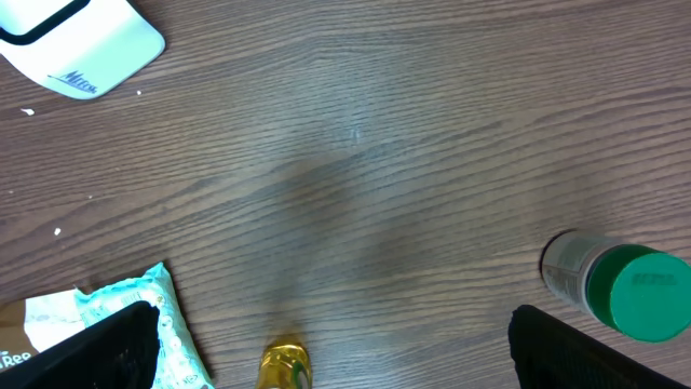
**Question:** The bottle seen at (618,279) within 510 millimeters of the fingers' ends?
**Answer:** Yes.

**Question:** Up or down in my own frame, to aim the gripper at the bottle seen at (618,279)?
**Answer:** Down.

